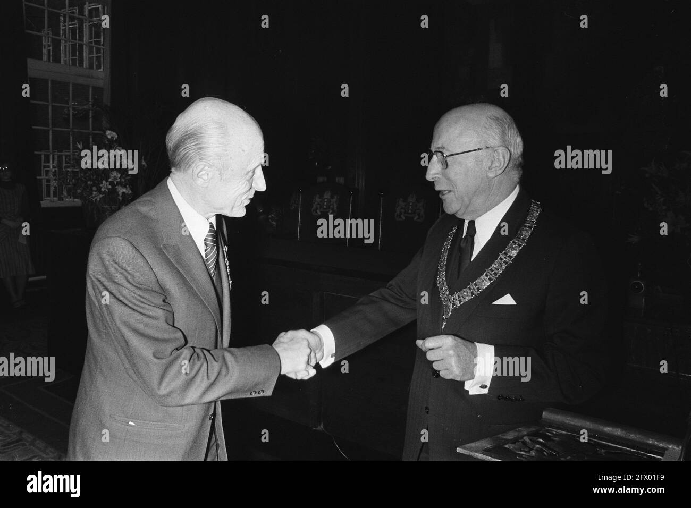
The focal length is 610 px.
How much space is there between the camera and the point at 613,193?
4.68m

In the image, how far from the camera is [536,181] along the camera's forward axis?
4676 millimetres

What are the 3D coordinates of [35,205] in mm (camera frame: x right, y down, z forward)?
(-3624, -569, 7152)

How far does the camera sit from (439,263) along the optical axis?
176 cm

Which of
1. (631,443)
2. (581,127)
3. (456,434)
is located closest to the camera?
(631,443)

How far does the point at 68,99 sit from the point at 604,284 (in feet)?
27.0

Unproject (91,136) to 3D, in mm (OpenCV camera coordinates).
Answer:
(-3414, -1576, 8219)

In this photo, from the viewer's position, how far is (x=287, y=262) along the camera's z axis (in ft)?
10.4

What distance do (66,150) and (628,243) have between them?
7.26 meters

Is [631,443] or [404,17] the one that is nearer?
[631,443]

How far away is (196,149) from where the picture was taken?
144 cm

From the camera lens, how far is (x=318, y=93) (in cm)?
605

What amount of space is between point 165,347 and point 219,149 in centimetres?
47

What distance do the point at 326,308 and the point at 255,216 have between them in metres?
2.20

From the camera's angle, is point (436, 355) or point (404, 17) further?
point (404, 17)

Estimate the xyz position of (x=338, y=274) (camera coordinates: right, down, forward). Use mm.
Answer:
(-31, 99, 2879)

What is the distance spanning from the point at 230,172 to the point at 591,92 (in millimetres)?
4171

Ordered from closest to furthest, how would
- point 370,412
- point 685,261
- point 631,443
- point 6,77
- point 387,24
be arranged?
point 631,443 < point 685,261 < point 370,412 < point 387,24 < point 6,77

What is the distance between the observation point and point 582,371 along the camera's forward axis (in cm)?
146

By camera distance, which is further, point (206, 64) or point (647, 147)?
point (206, 64)

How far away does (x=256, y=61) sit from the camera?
623 centimetres

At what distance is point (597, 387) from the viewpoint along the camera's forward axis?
147 cm

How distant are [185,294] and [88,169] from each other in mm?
3370
